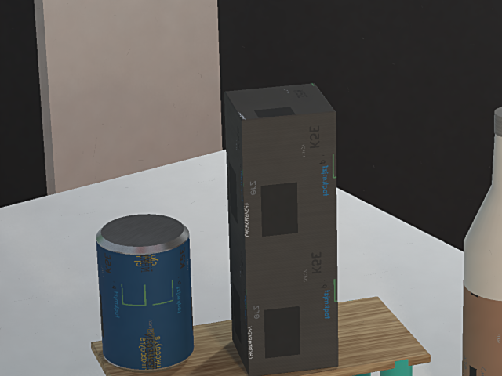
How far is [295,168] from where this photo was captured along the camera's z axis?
5.091 feet

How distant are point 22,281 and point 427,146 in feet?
6.512

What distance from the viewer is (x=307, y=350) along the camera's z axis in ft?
5.287

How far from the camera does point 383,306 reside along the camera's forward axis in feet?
5.659

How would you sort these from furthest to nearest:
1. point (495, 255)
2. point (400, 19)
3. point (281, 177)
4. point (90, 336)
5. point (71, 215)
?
point (400, 19) > point (71, 215) > point (90, 336) > point (495, 255) > point (281, 177)

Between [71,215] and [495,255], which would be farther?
[71,215]

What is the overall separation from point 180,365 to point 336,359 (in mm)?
126

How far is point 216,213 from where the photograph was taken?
2244 millimetres

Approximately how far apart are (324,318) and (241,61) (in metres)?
2.503

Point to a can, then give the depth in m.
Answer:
[145,292], 1.591 m

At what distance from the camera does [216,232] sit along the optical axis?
2195mm

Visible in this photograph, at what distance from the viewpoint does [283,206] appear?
5.123 feet

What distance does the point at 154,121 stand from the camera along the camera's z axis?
3934 millimetres

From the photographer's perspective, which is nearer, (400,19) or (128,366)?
(128,366)

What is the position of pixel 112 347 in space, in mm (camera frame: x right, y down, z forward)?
(-110, 127, 1622)

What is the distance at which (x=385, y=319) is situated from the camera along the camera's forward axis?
1702 mm

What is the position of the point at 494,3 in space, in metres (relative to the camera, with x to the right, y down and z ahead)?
(0.457, -0.347, 3.814)

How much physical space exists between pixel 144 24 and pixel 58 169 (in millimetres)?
320
